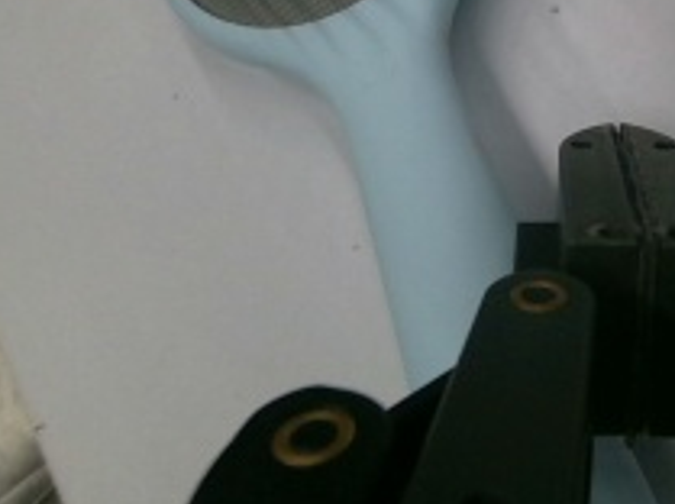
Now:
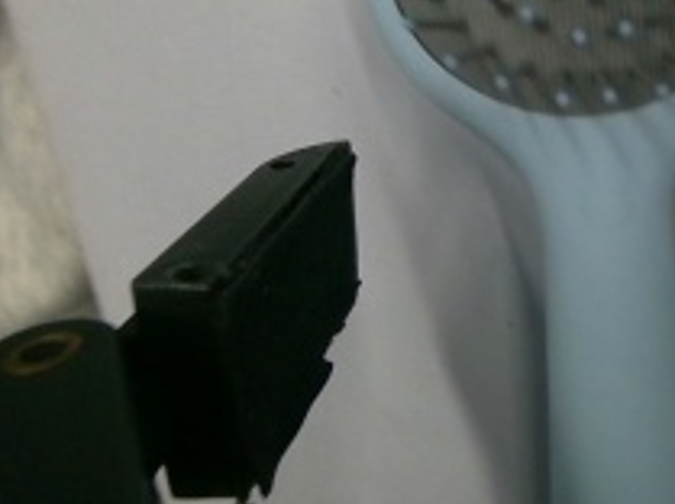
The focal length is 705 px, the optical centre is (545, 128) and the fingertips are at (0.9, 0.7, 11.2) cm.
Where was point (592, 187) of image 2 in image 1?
[358, 63]
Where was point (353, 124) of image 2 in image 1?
[194, 117]
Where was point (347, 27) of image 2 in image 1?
[180, 41]
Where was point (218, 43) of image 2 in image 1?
[75, 90]
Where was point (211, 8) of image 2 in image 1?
[66, 64]
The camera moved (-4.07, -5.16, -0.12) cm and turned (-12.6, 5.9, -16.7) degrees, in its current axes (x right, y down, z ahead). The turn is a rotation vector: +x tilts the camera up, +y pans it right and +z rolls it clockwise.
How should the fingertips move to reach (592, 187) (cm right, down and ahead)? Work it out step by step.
In image 1: (358, 63)
Lens distortion: small
Corrected for the turn = (358, 63) rotated by (12.6, -5.9, 16.7) degrees = (319, -170)
Shift in y = -170 - 187 = -357 px
Pixels from centre = -170 - 128 = -298 px
Depth = (focal length * move down - pixels from centre * move ahead) / shift = (705 * (-5.16) - (-298) * (-0.12)) / (-357) = (-3637.8 - 35.76) / (-357) = -3673.56 / (-357) = 10.3 cm
Right of the camera = (x - centre x) * depth / focal length = (592 - 545) * 10.3 / 705 = 0.7 cm
Down from the camera = (y - centre y) * depth / focal length = (187 - 128) * 10.3 / 705 = 0.9 cm
Offset = (right, down, depth) - fingertips = (0.7, 0.9, 10.3) - (0.9, 0.7, 11.2) = (-0.2, 0.2, -0.9) cm
Between the fingers? yes
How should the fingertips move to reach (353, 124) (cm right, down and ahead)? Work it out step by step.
In image 1: (194, 117)
Lens distortion: small
Corrected for the turn = (194, 117) rotated by (12.6, -5.9, 16.7) degrees = (124, -169)
Shift in y = -169 - 124 = -293 px
Pixels from centre = -169 - 128 = -297 px
Depth = (focal length * move down - pixels from centre * move ahead) / shift = (705 * (-5.16) - (-297) * (-0.12)) / (-293) = (-3637.8 - 35.64) / (-293) = -3673.44 / (-293) = 12.5 cm
Right of the camera = (x - centre x) * depth / focal length = (353 - 545) * 12.5 / 705 = -3.4 cm
Down from the camera = (y - centre y) * depth / focal length = (124 - 128) * 12.5 / 705 = -0.1 cm
Offset = (right, down, depth) - fingertips = (-3.4, -0.1, 12.5) - (0.9, 0.7, 11.2) = (-4.3, -0.8, 1.3) cm
Between the fingers? no
